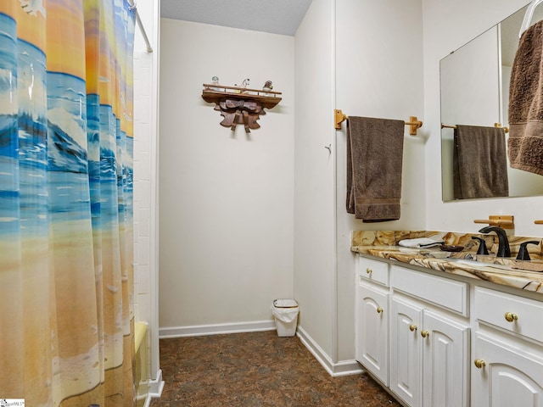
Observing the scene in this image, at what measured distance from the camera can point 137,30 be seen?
67.0 inches

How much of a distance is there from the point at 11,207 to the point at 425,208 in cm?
219

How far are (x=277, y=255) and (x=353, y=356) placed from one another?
3.52 ft

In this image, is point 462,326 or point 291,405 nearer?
point 462,326

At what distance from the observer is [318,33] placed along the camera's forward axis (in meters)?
2.21

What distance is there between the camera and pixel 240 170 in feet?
8.84

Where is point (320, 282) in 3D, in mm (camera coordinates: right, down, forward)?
(344, 560, 2146)

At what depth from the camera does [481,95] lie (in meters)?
1.69

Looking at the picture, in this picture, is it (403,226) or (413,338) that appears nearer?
(413,338)

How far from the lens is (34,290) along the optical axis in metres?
0.52

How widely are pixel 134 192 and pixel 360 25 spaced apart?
69.8 inches

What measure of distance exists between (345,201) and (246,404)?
1.29 meters

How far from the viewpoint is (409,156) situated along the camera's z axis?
6.78 feet

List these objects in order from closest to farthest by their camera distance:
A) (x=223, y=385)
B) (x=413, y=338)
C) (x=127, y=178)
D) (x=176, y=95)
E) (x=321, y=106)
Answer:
1. (x=127, y=178)
2. (x=413, y=338)
3. (x=223, y=385)
4. (x=321, y=106)
5. (x=176, y=95)

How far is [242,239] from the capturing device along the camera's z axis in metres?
2.70

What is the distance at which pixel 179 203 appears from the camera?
258cm

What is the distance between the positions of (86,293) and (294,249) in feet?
7.18

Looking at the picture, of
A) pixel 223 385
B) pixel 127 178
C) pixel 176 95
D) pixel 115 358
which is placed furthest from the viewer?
pixel 176 95

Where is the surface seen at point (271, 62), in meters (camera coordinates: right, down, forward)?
(0.00, -1.28, 2.77)

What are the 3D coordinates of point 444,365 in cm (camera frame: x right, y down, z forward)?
(72, 67, 126)

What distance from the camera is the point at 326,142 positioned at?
2070 mm

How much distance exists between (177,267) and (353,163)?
1.68m

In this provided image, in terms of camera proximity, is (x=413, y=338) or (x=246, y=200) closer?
(x=413, y=338)
